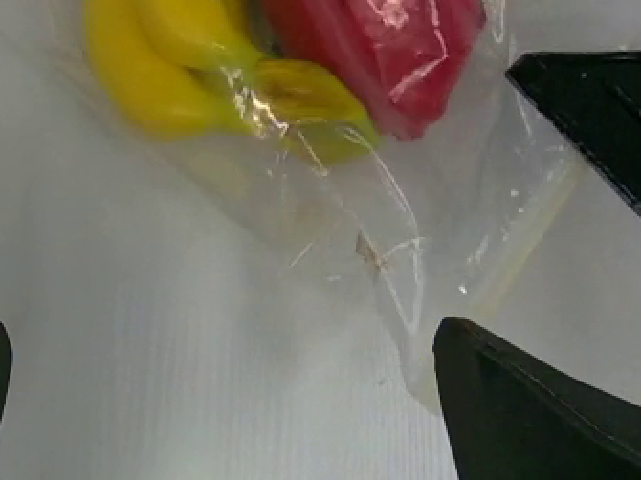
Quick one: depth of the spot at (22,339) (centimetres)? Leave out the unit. 32.3
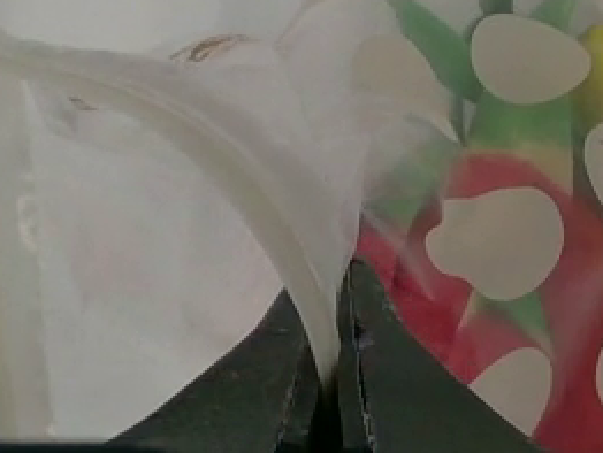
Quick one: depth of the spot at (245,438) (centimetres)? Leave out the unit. 8.0
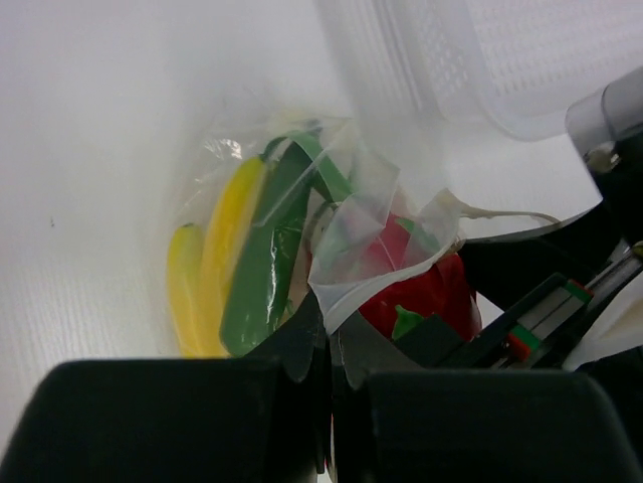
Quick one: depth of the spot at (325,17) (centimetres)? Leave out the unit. 30.8
